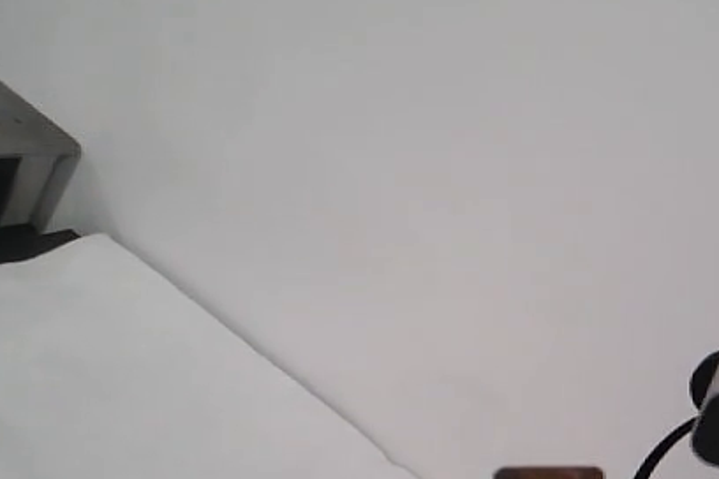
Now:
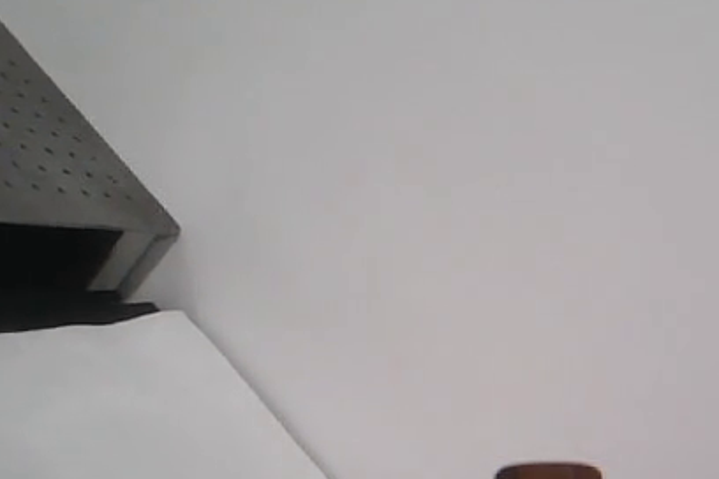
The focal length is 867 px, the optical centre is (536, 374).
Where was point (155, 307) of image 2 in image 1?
[75, 233]
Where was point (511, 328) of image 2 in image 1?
[448, 195]
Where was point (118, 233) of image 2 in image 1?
[16, 160]
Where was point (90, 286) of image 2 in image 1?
[1, 222]
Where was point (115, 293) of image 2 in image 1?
[29, 225]
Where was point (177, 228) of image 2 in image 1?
[76, 145]
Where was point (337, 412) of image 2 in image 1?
[287, 311]
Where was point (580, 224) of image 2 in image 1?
[500, 73]
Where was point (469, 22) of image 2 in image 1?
out of view
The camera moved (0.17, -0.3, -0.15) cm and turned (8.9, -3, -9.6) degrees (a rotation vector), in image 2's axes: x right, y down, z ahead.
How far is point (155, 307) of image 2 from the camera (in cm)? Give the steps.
Match in image 1: (75, 233)
Lens distortion: small
With the camera's turn undone = (75, 233) rotated by (-8.9, 3, 9.6) degrees = (157, 302)
Disparity in y = 302 − 307 = -5 px, too small to triangulate
Estimated depth ≈ 73.8 cm
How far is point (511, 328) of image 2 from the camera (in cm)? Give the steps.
Match in image 1: (448, 195)
Lens distortion: small
With the camera's turn undone = (448, 195) rotated by (-8.9, 3, 9.6) degrees = (514, 324)
Disparity in y = 324 − 328 = -4 px, too small to triangulate
Estimated depth ≈ 65.7 cm
